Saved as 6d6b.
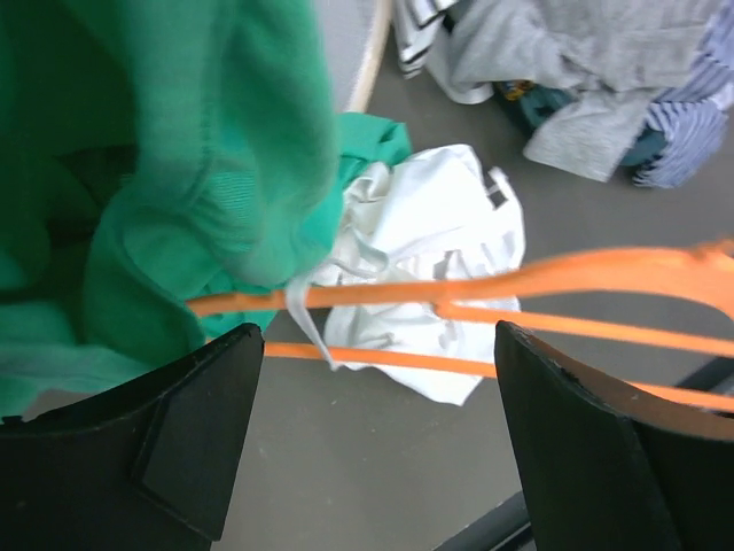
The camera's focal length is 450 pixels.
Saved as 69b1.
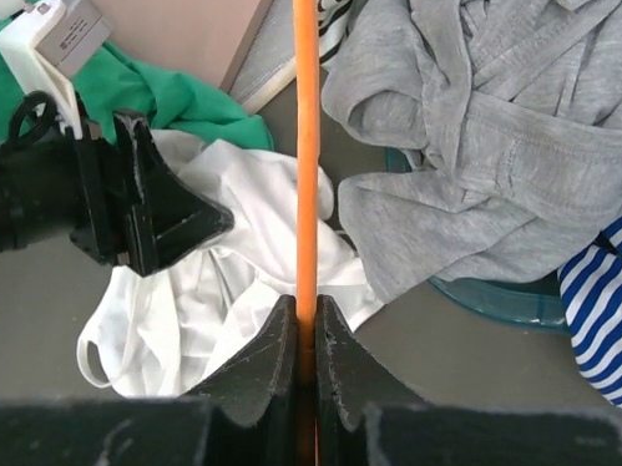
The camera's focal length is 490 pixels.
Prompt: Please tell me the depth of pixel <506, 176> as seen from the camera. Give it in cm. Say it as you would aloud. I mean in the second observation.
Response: twenty-three centimetres

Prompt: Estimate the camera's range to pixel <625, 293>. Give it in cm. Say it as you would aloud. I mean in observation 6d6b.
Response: forty-eight centimetres

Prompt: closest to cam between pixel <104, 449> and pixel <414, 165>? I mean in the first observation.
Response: pixel <104, 449>

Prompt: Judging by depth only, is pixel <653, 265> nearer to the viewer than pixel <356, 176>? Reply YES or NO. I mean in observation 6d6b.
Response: YES

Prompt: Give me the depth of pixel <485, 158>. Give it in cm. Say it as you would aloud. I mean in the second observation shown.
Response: twenty-three centimetres

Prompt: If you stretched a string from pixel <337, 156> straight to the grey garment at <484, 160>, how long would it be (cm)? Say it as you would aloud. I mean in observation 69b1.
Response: sixteen centimetres

